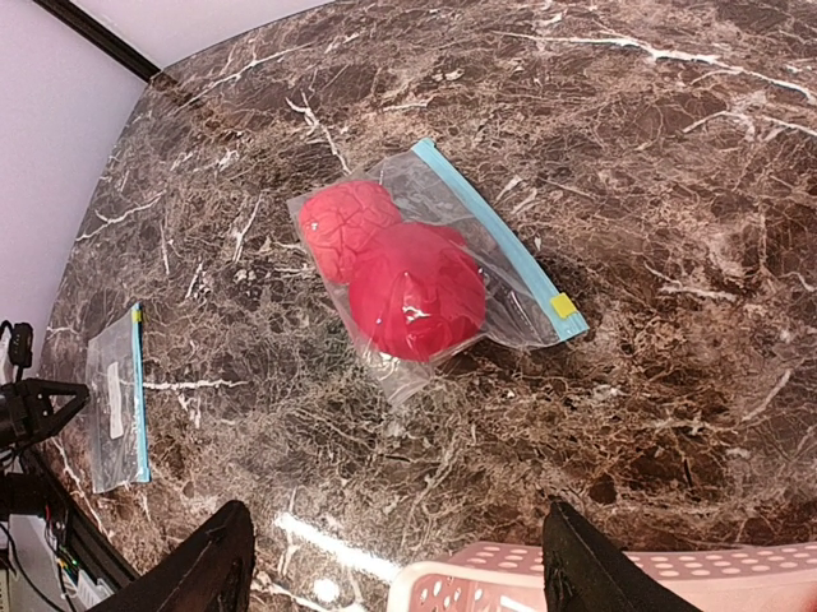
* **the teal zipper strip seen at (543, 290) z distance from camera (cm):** 23.1
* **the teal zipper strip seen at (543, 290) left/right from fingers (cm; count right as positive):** 7.9
